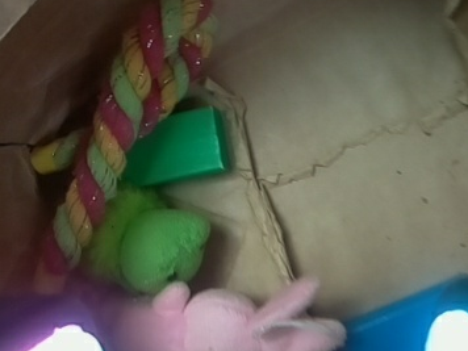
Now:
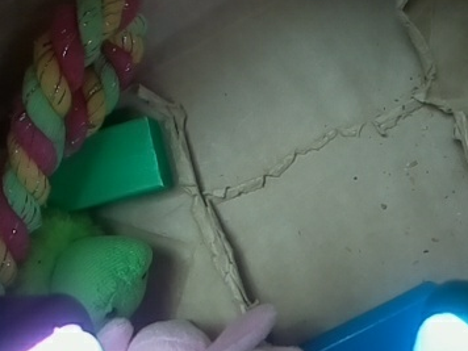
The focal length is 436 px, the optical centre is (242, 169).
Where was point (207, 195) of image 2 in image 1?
[260, 180]
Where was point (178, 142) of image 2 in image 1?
[237, 131]
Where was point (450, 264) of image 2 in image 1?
out of view
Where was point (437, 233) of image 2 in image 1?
out of view
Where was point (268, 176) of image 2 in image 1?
[318, 166]
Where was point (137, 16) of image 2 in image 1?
[209, 16]
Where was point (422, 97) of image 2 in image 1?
[466, 100]
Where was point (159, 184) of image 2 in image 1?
[219, 167]
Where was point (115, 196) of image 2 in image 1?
[179, 175]
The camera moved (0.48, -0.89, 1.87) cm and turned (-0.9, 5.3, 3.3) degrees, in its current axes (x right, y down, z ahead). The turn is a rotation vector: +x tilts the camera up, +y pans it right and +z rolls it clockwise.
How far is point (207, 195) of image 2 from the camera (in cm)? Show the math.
In image 1: (260, 180)
Lens distortion: small
With the camera's turn undone = (260, 180) rotated by (0.9, -5.3, -3.3) degrees = (220, 173)
Parallax in y = 173 - 195 = -22 px
Pixels from centre = 173 - 169 = 4 px
Depth = (focal length · move down - pixels from centre · move ahead) / parallax = (436 · (-0.89) - 4 · 1.87) / (-22) = (-388.04 - 7.48) / (-22) = -395.52 / (-22) = 18.0 cm
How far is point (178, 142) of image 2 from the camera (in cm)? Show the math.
In image 1: (237, 131)
Lens distortion: small
With the camera's turn undone = (237, 131) rotated by (0.9, -5.3, -3.3) degrees = (194, 125)
Parallax in y = 125 - 142 = -17 px
Pixels from centre = 125 - 169 = -44 px
Depth = (focal length · move down - pixels from centre · move ahead) / parallax = (436 · (-0.89) - (-44) · 1.87) / (-17) = (-388.04 - (-82.28)) / (-17) = -305.76 / (-17) = 18.0 cm
